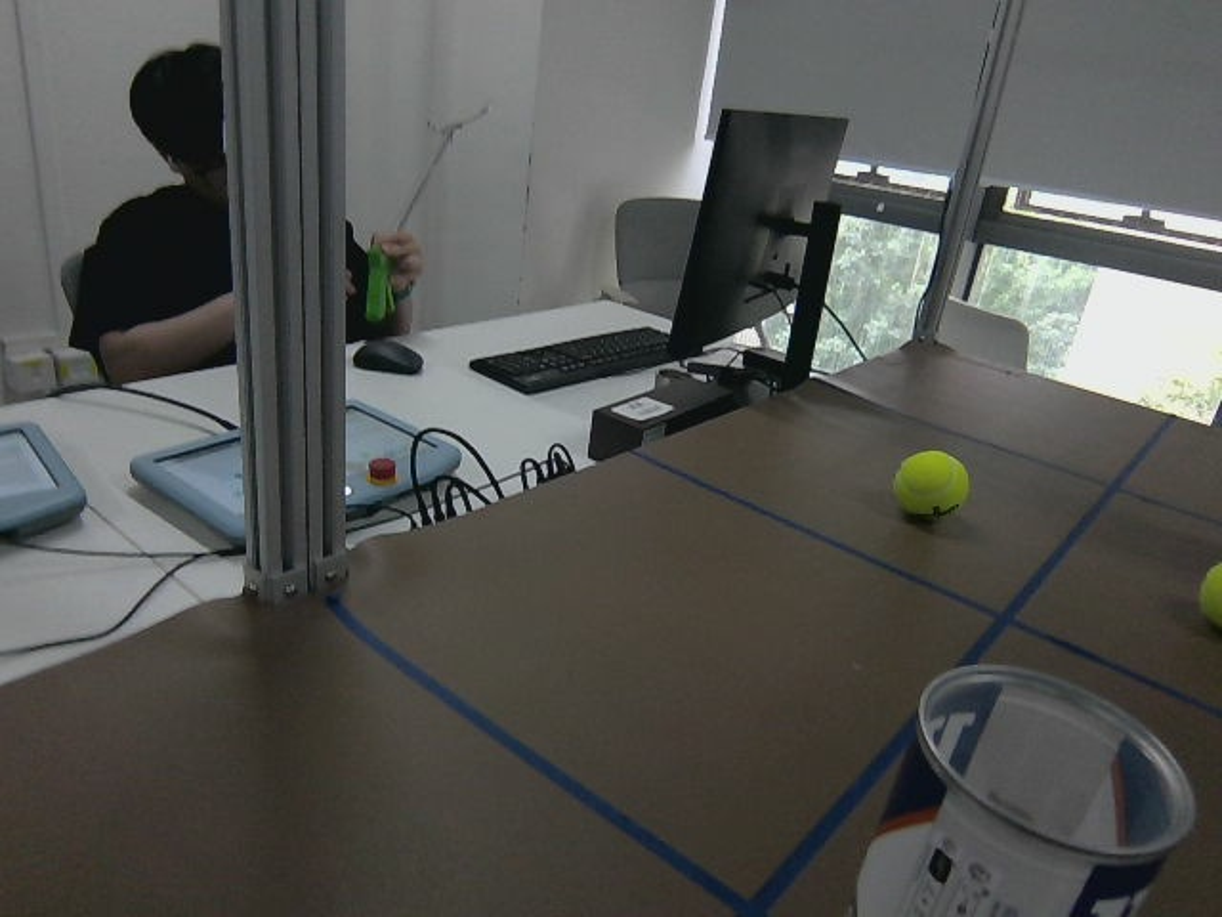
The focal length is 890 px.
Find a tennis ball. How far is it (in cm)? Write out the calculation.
Pixel: (930, 486)
Edges: (931, 451), (931, 518)
Span in the image = 518 - 451 = 67 px
Physical span ≈ 6.9 cm
Distance from the camera = focal length · physical span / span in the image = 890 · 6.9 / 67 = 91.7 cm
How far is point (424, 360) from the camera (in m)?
1.522
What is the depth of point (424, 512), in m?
0.959
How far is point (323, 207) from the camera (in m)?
0.541
